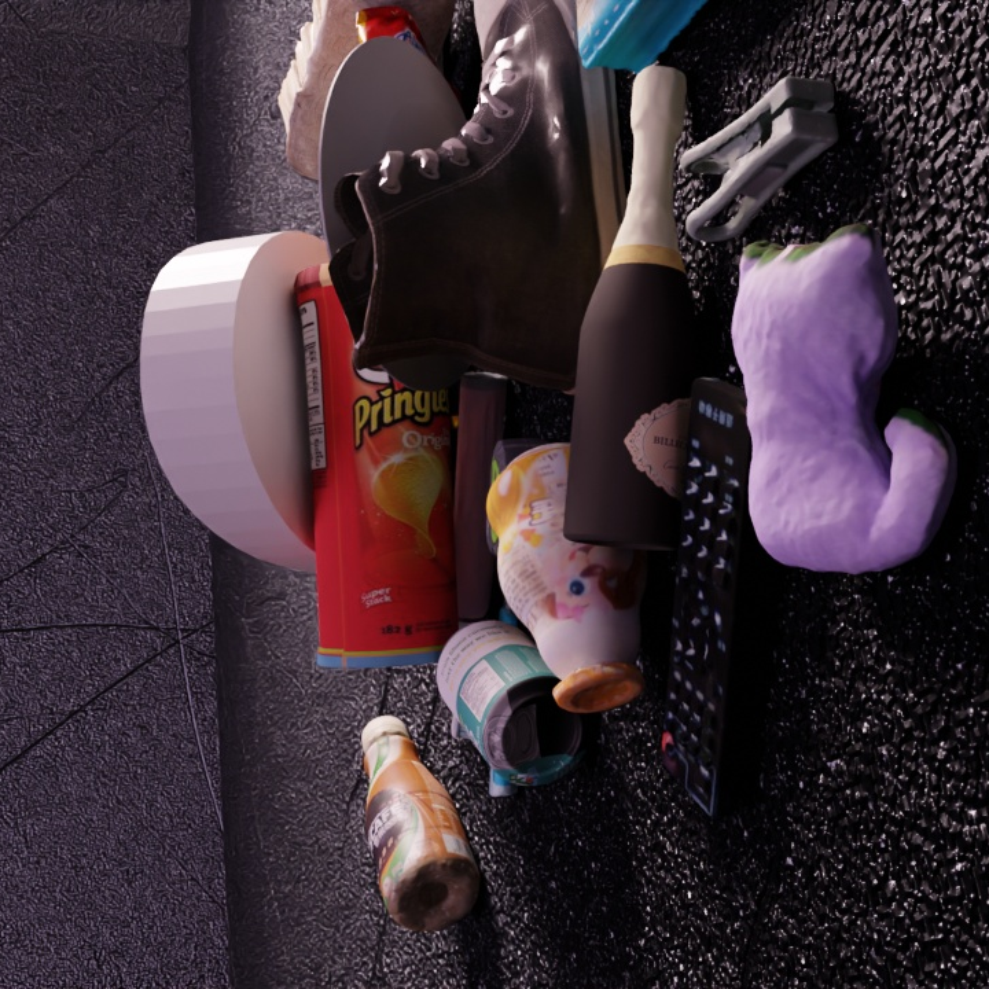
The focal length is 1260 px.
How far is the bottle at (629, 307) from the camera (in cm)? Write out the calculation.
Edges: (662, 67), (620, 548)
Actual size ≈ 18.5 cm
Size in the image = sqrt((662 - 620)^2 + (548 - 67)^2) = 483 px
Depth = focal length * actual size / size in the image = 1260 * 18.5 / 483 = 48.3 cm
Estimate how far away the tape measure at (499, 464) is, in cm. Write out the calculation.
Edges: (536, 439), (489, 550)
Actual size ≈ 6.0 cm
Size in the image = sqrt((536 - 489)^2 + (550 - 439)^2) = 121 px
Depth = focal length * actual size / size in the image = 1260 * 6.0 / 121 = 62.5 cm
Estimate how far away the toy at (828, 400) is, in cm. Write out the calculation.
Edges: (832, 233), (866, 573)
Actual size ≈ 9.8 cm
Size in the image = sqrt((866 - 832)^2 + (573 - 233)^2) = 342 px
Depth = focal length * actual size / size in the image = 1260 * 9.8 / 342 = 36.1 cm
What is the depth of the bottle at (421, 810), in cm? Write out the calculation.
Edges: (374, 718), (445, 928)
Actual size ≈ 14.4 cm
Size in the image = sqrt((445 - 374)^2 + (928 - 718)^2) = 222 px
Depth = focal length * actual size / size in the image = 1260 * 14.4 / 222 = 81.7 cm
